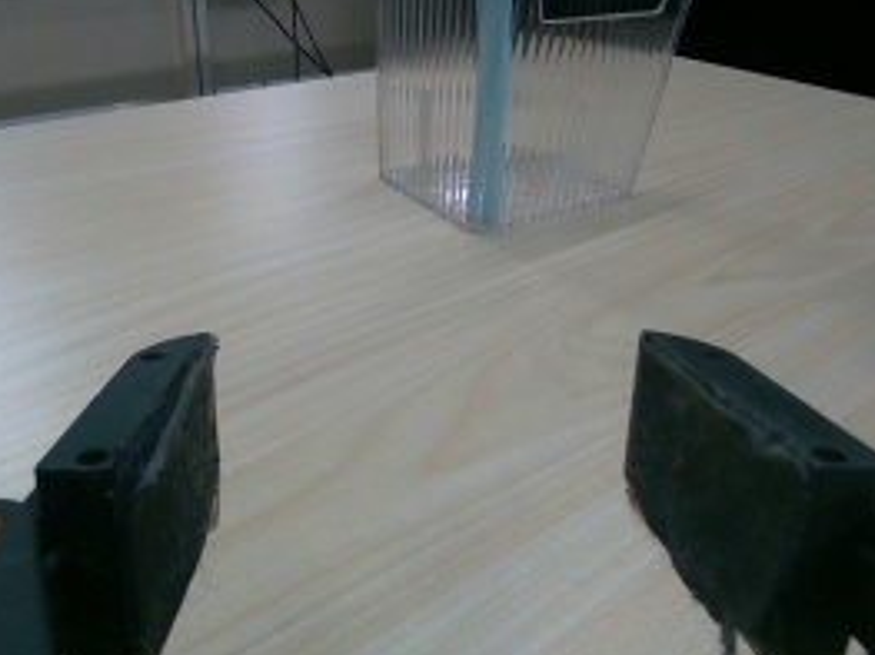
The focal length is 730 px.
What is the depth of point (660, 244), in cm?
30.2
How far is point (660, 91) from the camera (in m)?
0.32
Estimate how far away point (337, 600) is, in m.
0.15
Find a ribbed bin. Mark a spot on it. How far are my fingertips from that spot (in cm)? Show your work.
Where the fingertips would meet: pixel (427, 377), depth ≈ 11.4 cm
Ribbed bin: pixel (514, 104), depth ≈ 27.6 cm
Forward = object depth - fingertip depth = 27.6 - 11.4 = 16.2 cm
Right of the fingertips ≈ 4.7 cm
Down from the fingertips ≈ -9.4 cm
Total distance = sqrt(forward^2 + right^2 + down^2) = sqrt(16.2^2 + 4.7^2 + (-9.4)^2) = 19.3 cm
